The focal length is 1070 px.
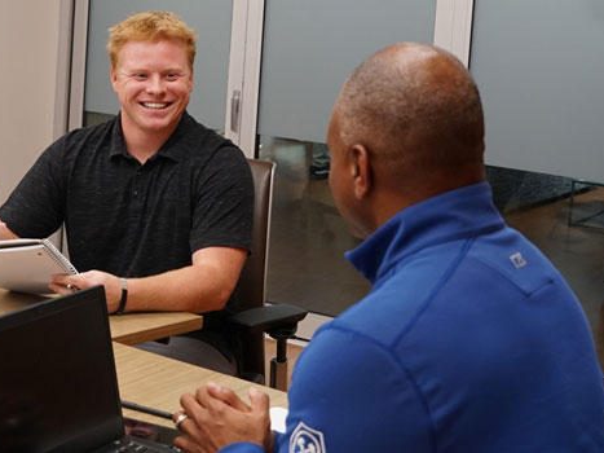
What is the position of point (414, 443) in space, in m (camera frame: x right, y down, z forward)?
(0.12, 0.23, 1.12)

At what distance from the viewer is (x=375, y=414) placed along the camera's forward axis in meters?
1.12

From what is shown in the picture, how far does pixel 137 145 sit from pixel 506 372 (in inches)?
65.6

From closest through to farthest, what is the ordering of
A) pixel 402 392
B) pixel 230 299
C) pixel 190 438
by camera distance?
pixel 402 392 → pixel 190 438 → pixel 230 299

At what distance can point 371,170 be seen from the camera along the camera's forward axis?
1.22 metres

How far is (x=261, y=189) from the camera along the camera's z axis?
265 centimetres

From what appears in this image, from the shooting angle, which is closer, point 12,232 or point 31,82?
point 12,232

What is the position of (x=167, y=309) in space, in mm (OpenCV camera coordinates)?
(-292, 181, 2316)

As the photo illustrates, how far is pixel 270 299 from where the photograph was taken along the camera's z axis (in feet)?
15.3

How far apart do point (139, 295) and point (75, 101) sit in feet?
9.81

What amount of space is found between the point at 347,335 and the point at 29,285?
1295mm

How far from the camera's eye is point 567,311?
1.24 meters

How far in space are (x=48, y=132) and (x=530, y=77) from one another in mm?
2339

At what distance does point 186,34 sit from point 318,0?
70.5 inches

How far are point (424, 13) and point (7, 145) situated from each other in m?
2.02

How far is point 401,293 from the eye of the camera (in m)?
1.16

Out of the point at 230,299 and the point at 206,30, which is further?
the point at 206,30

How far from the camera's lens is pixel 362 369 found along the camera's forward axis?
112 centimetres

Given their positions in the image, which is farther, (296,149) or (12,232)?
(296,149)

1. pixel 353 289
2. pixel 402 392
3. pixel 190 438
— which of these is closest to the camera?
pixel 402 392

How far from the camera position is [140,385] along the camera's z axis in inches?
74.1

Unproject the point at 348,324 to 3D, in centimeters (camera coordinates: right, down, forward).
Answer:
(5, 10, 115)

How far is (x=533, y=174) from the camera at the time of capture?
400 centimetres
